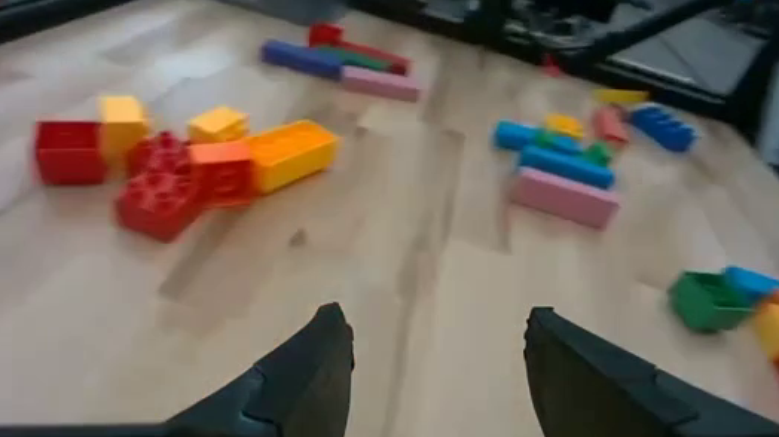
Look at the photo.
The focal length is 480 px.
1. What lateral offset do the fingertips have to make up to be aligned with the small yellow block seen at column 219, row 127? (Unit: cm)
11.7 centimetres left.
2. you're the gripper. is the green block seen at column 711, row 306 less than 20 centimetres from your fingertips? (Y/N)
N.
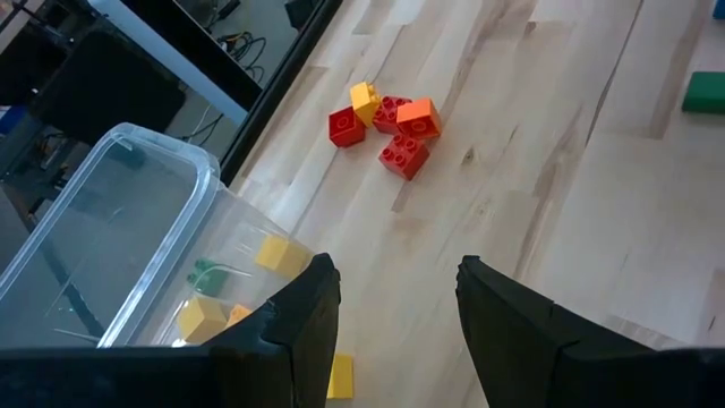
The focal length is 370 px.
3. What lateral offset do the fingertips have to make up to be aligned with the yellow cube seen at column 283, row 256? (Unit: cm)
8.4 centimetres left.
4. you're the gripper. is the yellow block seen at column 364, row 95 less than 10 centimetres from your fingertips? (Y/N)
N.
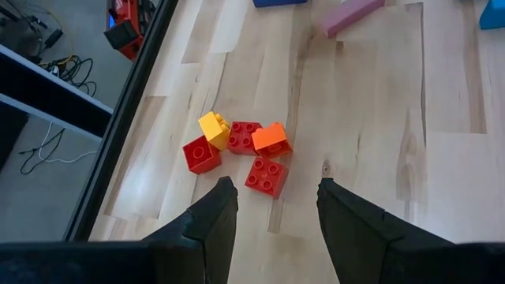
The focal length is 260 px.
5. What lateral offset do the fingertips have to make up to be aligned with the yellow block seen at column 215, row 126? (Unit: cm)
5.3 centimetres left.
